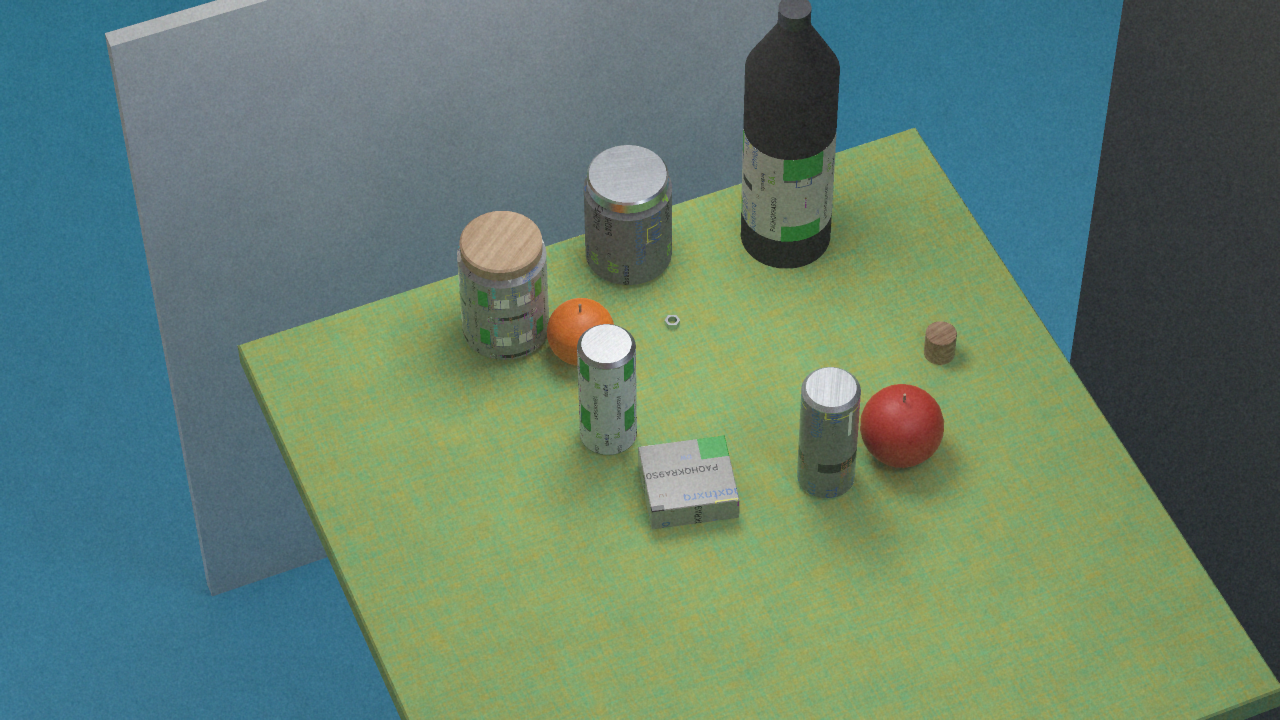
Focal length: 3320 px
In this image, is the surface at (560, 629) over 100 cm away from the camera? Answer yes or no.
yes
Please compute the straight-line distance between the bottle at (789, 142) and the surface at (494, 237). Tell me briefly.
Taking depth into account, the bottle at (789, 142) and the surface at (494, 237) are 29 cm apart.
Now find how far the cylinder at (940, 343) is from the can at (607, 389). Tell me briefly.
distance from the can at (607, 389) to the cylinder at (940, 343) is roughly 34 cm
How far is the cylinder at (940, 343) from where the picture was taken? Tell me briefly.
The cylinder at (940, 343) sits 312 cm from the camera.
